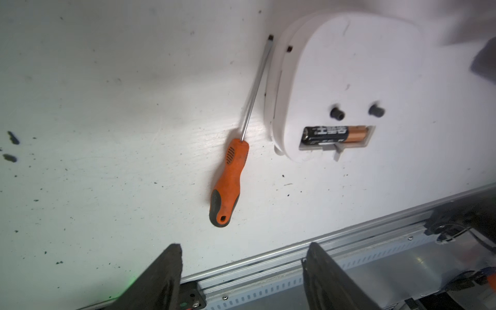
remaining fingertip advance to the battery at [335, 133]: 0.05 m
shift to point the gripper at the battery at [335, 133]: right by 0.06 m, up by 0.04 m
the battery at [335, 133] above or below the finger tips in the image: above
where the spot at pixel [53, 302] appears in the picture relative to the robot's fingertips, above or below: below
